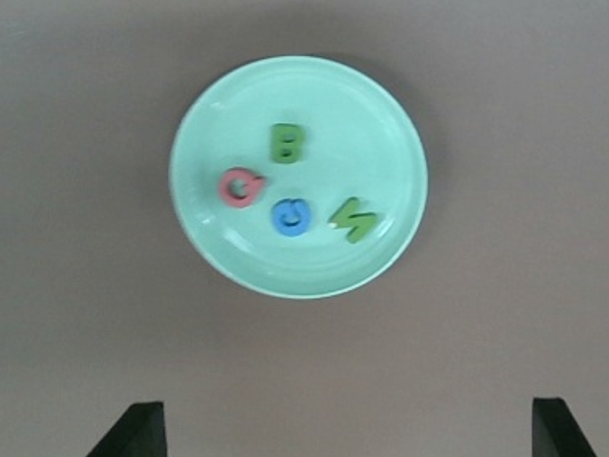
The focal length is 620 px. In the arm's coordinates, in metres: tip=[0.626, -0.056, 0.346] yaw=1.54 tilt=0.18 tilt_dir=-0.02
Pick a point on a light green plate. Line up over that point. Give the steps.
Light green plate: at (359, 153)
Where the gripper would land: (370, 130)
Offset right in the picture ≈ -0.008 m
Offset up in the picture ≈ -0.018 m
Picture right, in the arm's axes = (cos(yaw), sin(yaw)) = (cos(1.54), sin(1.54)) = (0.031, 1.000)
Picture up, in the arm's axes = (-sin(yaw), cos(yaw)) = (-1.000, 0.031)
Move = offset right × picture right + offset up × picture up = -0.008 × (0.031, 1.000) + (-0.018) × (-1.000, 0.031) = (0.018, -0.009) m
Goal = tip + move = (0.626, -0.056) + (0.018, -0.009) = (0.644, -0.065) m
Distance to move = √(0.018² + (-0.009)²) = 0.02012 m
Lined up before the move (within 0.02 m)? 0.02012 ≥ 0.02, so no
